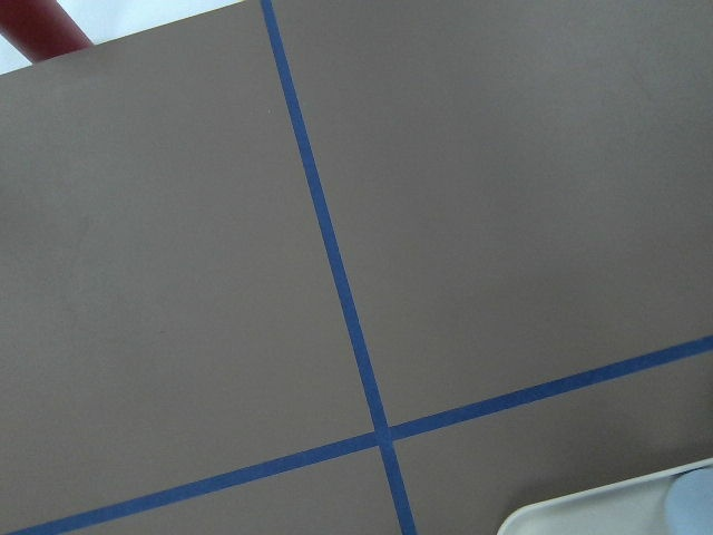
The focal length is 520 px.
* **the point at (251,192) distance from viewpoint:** 42.5 centimeters
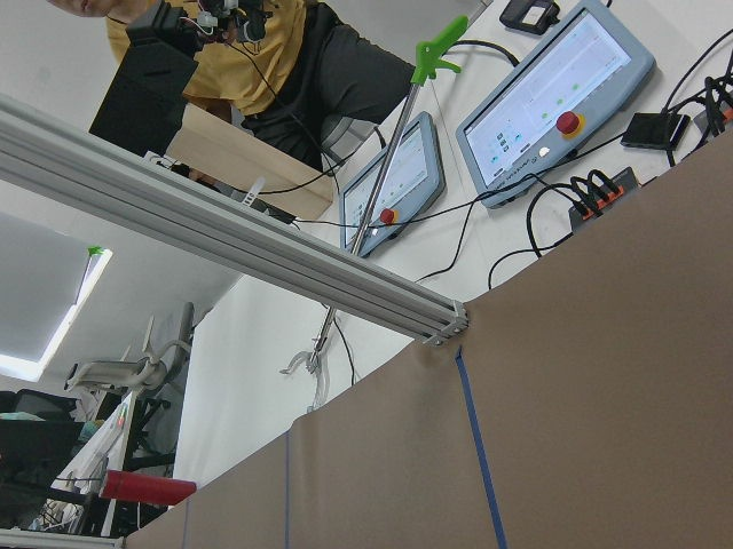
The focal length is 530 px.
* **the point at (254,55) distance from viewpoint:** 148.0 centimeters
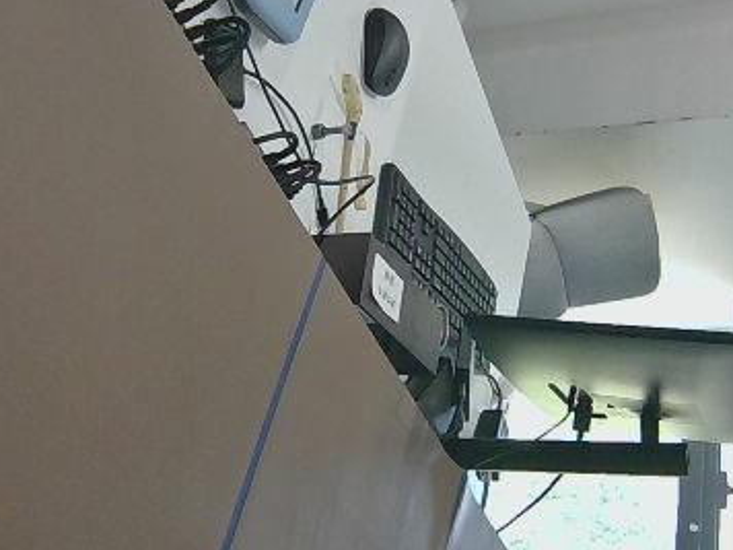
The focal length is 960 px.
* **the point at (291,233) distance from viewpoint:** 75.2 centimeters
